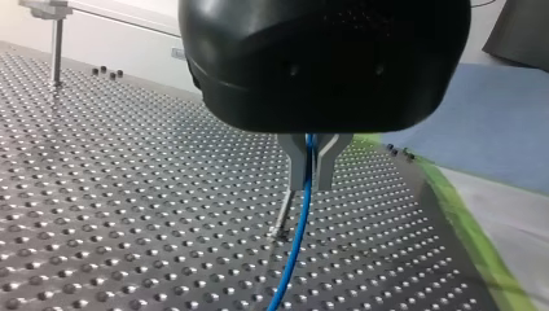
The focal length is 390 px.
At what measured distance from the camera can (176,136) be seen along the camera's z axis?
1.626 feet

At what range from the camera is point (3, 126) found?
0.397m

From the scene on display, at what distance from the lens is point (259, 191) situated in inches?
16.34

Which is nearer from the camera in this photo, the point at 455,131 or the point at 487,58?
the point at 455,131

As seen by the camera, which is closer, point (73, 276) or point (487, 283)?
point (73, 276)

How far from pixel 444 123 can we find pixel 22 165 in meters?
0.880

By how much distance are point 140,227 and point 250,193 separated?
12.7 cm

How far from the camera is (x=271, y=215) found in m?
0.373

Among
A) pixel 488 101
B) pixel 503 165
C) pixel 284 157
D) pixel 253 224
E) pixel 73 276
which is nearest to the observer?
pixel 73 276

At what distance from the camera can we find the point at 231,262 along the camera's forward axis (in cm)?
29.4

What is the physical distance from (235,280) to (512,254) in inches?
13.29

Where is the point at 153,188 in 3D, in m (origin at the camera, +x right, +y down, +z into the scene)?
(-0.117, 0.019, 0.366)

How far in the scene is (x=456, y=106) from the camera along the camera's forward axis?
0.995 meters

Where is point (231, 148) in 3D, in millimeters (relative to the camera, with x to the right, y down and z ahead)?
(-62, -25, 506)

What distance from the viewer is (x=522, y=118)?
0.961 metres

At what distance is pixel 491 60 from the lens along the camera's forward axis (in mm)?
1265

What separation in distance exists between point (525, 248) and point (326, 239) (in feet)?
0.921

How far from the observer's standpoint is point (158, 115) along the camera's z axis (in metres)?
0.549

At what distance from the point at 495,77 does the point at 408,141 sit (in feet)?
1.226

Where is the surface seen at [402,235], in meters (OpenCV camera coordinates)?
(0.128, 0.070, 0.409)

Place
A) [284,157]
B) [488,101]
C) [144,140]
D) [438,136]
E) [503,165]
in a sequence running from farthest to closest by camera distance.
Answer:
[488,101]
[438,136]
[503,165]
[284,157]
[144,140]

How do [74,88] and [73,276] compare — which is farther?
[74,88]

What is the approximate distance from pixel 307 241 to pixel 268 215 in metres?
0.047
